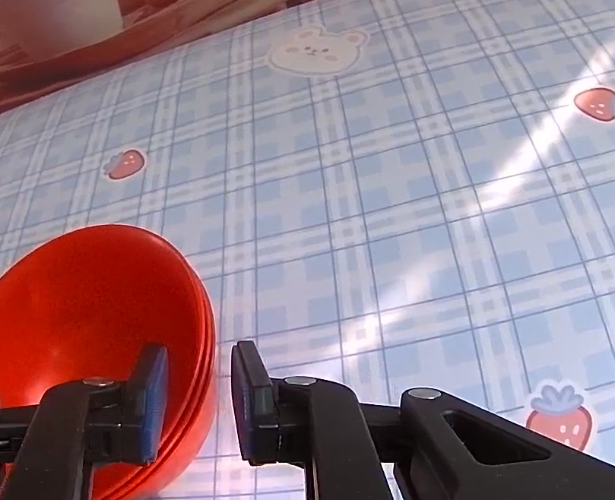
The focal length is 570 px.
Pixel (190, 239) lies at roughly 28 cm from the camera.
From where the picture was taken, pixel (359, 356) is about 22 cm away.
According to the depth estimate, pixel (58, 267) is 19 cm from the camera.
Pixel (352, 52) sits 33 cm from the camera.
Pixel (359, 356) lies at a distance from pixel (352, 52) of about 20 cm.
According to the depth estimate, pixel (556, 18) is 30 cm from the camera.
